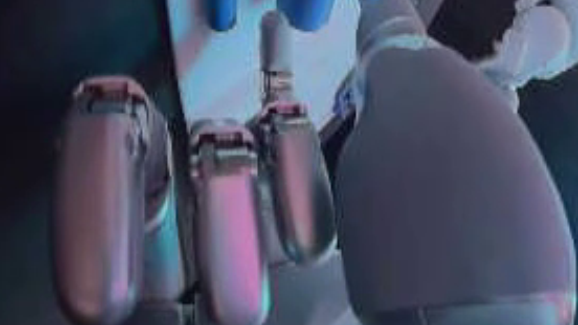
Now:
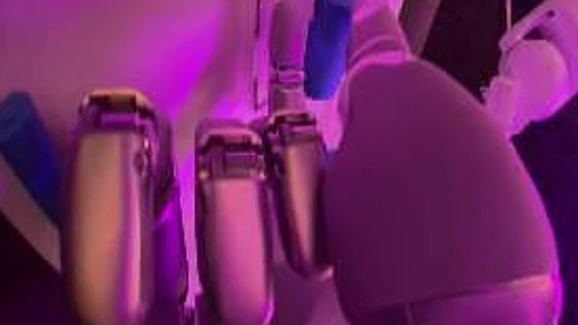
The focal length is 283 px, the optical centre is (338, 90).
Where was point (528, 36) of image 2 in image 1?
[542, 3]
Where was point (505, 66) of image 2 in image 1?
[518, 23]
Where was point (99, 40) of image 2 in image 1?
out of view
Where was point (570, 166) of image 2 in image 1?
[562, 155]
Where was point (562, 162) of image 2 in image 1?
[555, 149]
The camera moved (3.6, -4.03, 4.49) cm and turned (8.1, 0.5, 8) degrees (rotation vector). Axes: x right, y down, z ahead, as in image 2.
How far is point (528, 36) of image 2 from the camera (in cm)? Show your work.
Same point in image 1: (542, 3)
Lens distortion: too large to triangulate
Depth ≈ 33.5 cm
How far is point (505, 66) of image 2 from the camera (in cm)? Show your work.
Same point in image 1: (518, 23)
Lens distortion: too large to triangulate
Depth ≈ 33.6 cm
